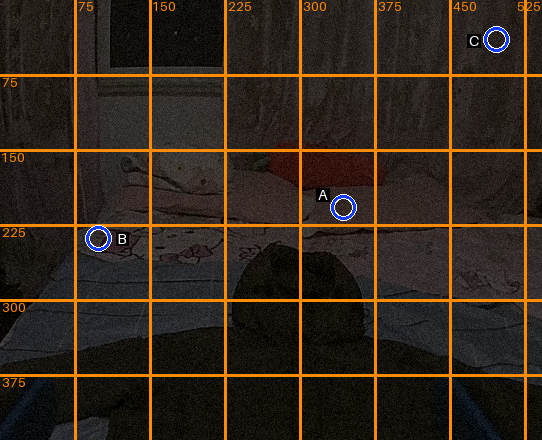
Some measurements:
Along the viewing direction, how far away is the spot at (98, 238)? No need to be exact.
Roughly 1.4 m.
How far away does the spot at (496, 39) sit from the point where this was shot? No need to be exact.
The camera is 1.8 m from the spot at (496, 39).
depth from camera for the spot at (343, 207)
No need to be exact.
I'd say 1.7 m.
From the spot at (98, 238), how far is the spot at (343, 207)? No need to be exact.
Estimated: 0.9 m.
